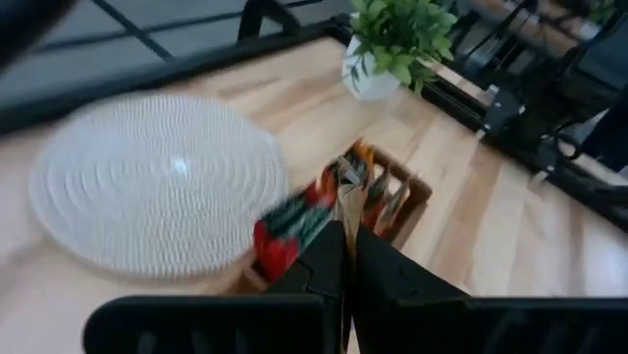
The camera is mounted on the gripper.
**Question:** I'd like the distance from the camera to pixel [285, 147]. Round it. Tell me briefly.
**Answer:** Pixel [285, 147] has a depth from the camera of 13 inches.

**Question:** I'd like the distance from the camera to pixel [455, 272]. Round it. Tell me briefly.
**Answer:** Pixel [455, 272] has a depth from the camera of 12 inches.

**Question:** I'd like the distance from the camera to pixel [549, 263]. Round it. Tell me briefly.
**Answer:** Pixel [549, 263] has a depth from the camera of 14 inches.

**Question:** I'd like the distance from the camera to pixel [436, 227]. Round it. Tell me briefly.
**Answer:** Pixel [436, 227] has a depth from the camera of 13 inches.

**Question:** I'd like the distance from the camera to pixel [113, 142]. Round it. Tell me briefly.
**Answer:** Pixel [113, 142] has a depth from the camera of 10 inches.

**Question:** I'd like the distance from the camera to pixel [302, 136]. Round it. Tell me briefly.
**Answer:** Pixel [302, 136] has a depth from the camera of 14 inches.

